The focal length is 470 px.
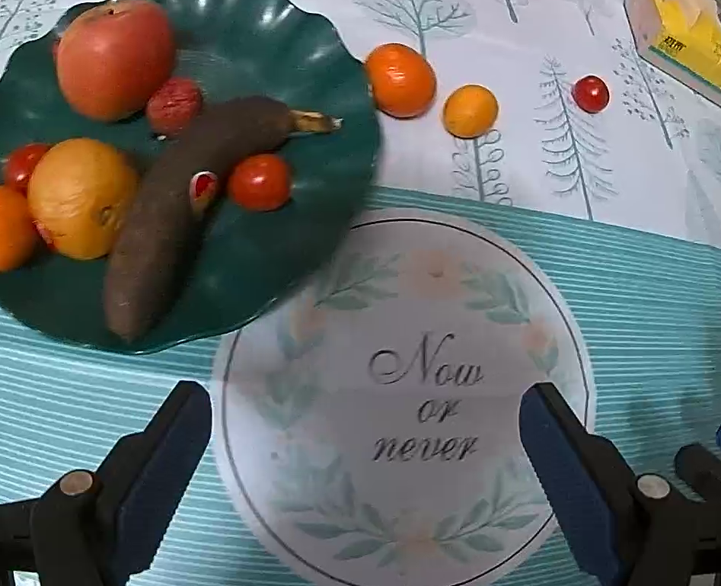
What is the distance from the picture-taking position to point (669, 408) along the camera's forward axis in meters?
0.25

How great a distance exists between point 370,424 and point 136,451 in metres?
0.14

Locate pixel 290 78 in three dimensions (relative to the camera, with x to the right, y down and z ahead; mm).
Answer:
(-41, -125, 253)

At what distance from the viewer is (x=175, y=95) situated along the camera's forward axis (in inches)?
8.18

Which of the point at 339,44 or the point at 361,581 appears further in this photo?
the point at 339,44

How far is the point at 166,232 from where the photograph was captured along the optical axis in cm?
18.6

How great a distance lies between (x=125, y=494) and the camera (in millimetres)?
72

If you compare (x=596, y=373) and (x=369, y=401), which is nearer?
(x=369, y=401)

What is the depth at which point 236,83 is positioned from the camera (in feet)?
0.82

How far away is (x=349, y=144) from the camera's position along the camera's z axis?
23.6 cm

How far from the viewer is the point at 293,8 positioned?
252 millimetres

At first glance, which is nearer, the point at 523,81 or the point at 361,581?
the point at 361,581

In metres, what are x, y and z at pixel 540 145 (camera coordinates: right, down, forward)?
(0.121, -0.097, 0.287)

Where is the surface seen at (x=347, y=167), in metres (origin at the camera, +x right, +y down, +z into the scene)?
(-0.007, -0.063, 0.231)

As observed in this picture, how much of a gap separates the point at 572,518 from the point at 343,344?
154mm

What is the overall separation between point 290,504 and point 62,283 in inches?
5.86

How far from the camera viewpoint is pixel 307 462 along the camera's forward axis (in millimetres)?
205

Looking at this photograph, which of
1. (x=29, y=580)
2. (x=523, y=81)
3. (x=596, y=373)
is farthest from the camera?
(x=523, y=81)

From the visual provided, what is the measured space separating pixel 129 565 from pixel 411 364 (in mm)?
176

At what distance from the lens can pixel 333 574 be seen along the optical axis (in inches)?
7.53

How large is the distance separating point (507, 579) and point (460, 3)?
400mm

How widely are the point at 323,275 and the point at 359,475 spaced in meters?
0.10

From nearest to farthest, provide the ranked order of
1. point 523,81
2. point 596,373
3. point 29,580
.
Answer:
point 29,580, point 596,373, point 523,81
